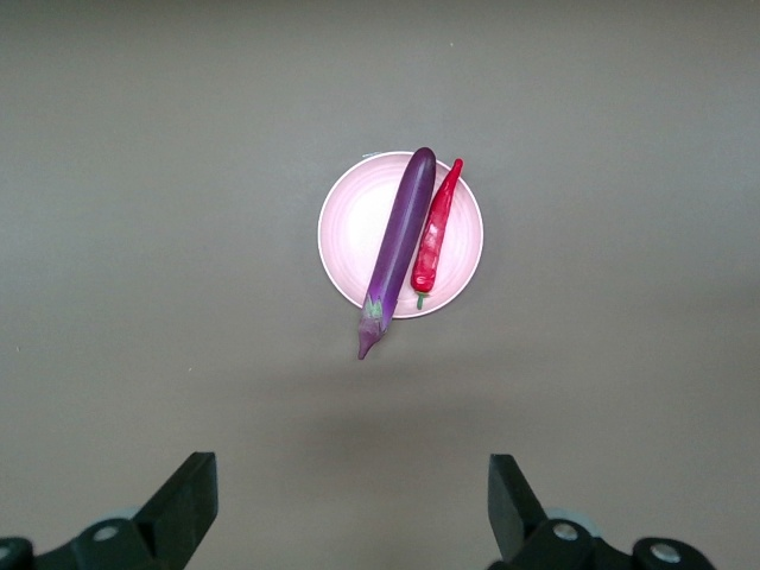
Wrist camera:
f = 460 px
With 60 centimeters more along my pointing direction, would I still be short of the purple eggplant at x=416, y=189? Reply YES or NO.
NO
Is the red chili pepper left or right of the robot hand?
My answer: right.
The pale pink plate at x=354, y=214 — depth? (in cm) No need to be exact.
Maybe 57 centimeters.
Q: lateral offset of the purple eggplant from the end effector's fingertips. (in cm) No need to be exact.
5 centimeters to the right, more or less.
How far left or right of the fingertips is the pale pink plate? (in cm) No need to be exact.
3 centimeters to the left, roughly.
Moving forward 88 centimeters along where it's aimed, does the hand stay short of the red chili pepper? Reply YES or NO.
NO
